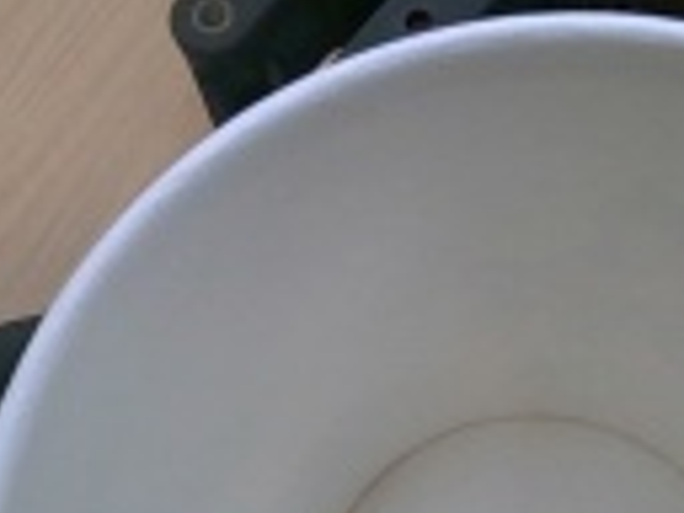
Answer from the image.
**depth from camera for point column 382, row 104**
Around 79mm.

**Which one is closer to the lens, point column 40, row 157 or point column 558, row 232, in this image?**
Point column 558, row 232 is the nearer one.

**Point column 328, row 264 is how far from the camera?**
Roughly 88mm from the viewpoint.

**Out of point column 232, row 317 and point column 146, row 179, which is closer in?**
Point column 232, row 317, it seems.

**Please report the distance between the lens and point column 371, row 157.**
The depth is 82mm.

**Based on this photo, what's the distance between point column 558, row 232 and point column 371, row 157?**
About 18mm, straight-line.

